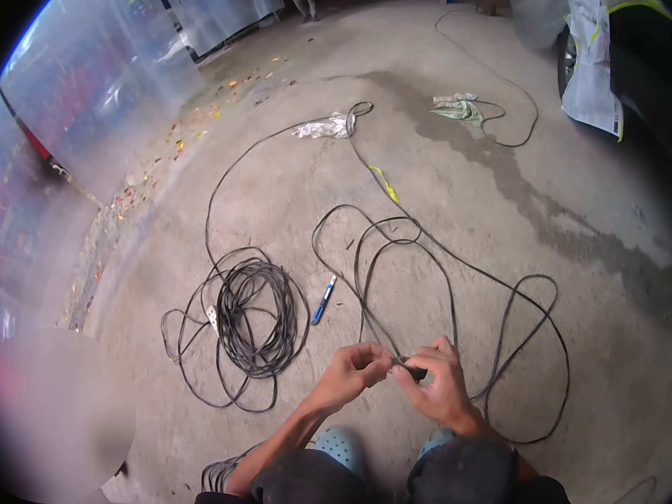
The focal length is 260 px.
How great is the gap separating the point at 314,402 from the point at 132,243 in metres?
1.677

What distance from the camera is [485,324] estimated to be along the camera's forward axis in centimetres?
58.9

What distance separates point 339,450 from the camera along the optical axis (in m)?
0.490

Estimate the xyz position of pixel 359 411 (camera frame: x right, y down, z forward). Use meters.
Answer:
(0.053, 0.404, 0.566)

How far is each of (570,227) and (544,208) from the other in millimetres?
125

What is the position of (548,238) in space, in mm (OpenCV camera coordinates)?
(685, -49, 629)

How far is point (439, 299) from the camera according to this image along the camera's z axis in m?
0.659

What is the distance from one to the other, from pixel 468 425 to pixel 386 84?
4.753 feet

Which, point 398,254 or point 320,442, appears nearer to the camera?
point 320,442

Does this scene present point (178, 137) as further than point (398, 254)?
Yes

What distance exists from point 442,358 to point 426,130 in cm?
94.1

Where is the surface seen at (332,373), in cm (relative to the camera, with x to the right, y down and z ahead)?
(-0.7, 16.7, 32.9)

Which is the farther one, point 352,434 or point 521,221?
point 521,221

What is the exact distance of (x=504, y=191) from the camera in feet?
2.469

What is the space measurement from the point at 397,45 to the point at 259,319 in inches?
74.42

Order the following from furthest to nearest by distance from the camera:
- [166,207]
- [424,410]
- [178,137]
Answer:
[178,137]
[166,207]
[424,410]

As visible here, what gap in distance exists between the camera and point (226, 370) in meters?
0.699

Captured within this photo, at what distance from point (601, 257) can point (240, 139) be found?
1.801 metres

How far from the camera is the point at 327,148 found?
3.389ft

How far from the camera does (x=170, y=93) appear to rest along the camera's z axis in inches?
48.40

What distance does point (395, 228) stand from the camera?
0.785m

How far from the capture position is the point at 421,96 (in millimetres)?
1055

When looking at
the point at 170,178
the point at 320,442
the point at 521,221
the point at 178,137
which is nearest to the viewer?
the point at 320,442
